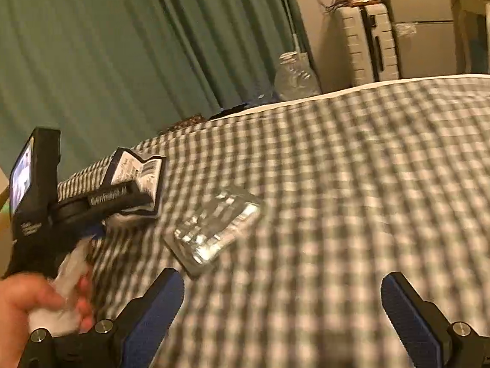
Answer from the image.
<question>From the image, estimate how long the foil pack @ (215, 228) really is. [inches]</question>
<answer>3.8 in.</answer>
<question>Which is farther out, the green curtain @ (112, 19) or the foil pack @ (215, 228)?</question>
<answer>The green curtain.</answer>
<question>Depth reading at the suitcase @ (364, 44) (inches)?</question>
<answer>48.0 in.</answer>
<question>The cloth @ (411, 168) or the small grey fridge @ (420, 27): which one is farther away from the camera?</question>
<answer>The small grey fridge.</answer>
